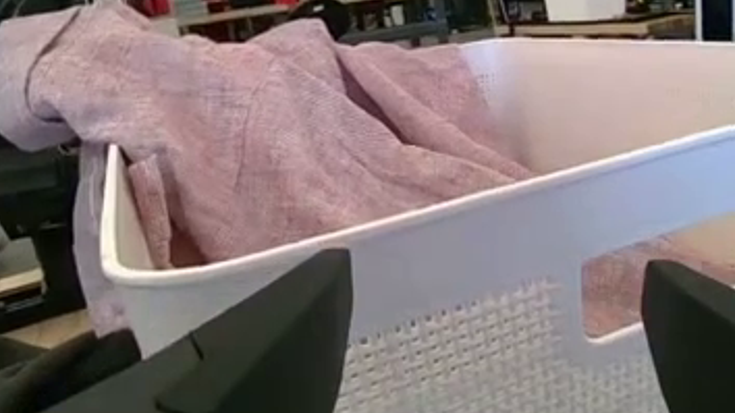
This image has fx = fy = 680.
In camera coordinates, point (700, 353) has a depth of 8 cm.
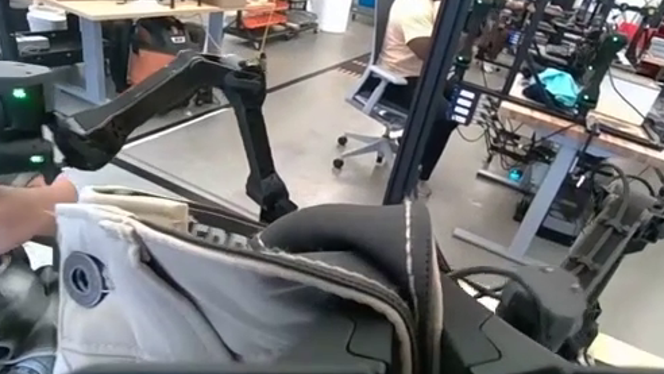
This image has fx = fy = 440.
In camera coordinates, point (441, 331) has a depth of 7 cm.
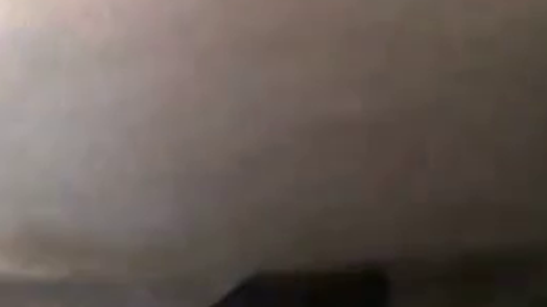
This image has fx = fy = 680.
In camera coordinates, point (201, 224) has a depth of 7 cm.
